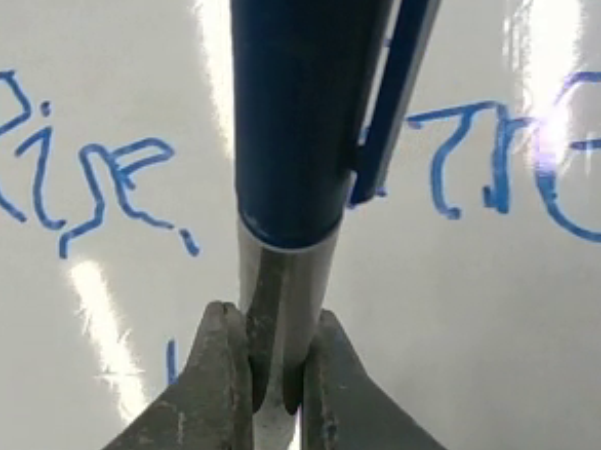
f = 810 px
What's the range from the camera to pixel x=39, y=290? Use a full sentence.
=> Pixel x=39, y=290 has a depth from the camera of 247 mm.
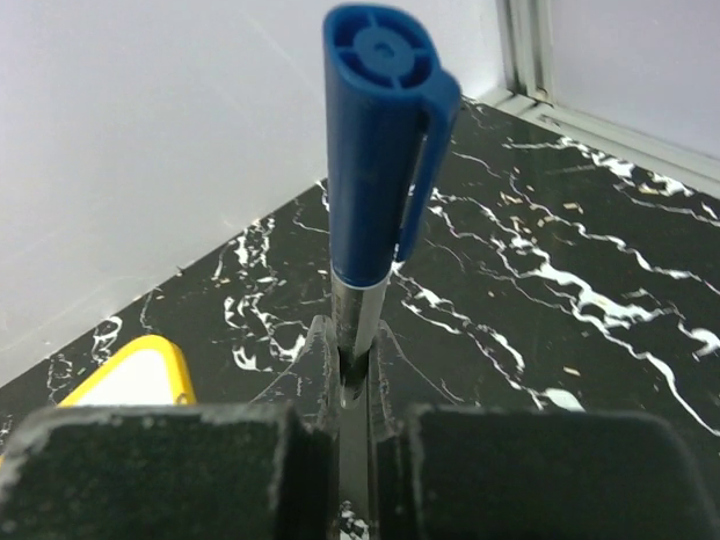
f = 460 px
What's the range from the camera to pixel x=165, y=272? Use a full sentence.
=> Pixel x=165, y=272 has a depth from the camera of 389 mm.
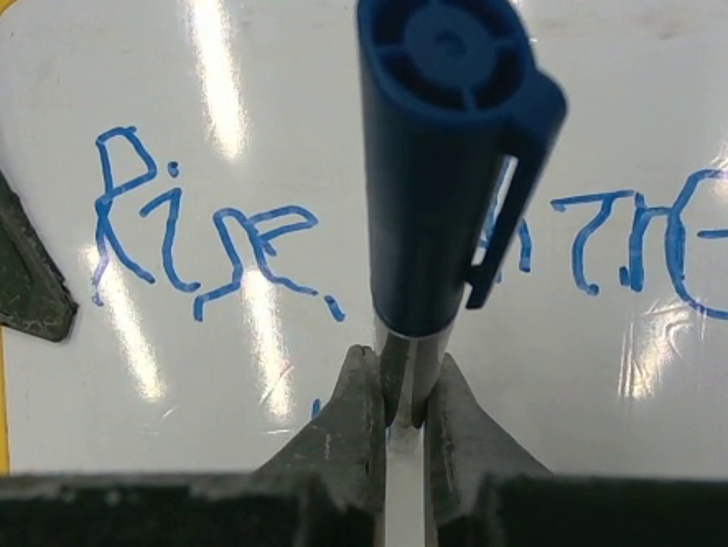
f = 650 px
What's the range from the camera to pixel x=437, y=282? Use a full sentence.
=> Pixel x=437, y=282 has a depth from the camera of 72 mm.
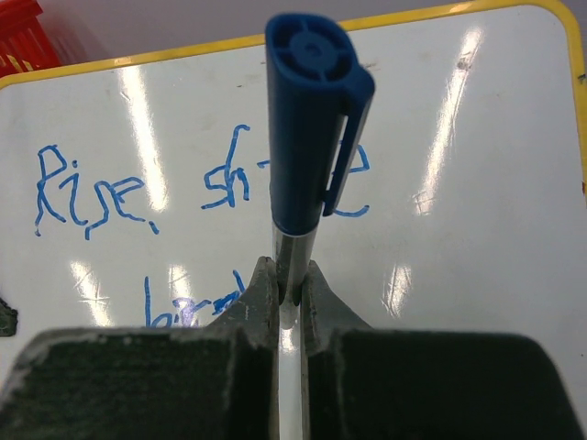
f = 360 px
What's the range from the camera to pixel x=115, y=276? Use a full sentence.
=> Pixel x=115, y=276 has a depth from the camera of 208 mm.
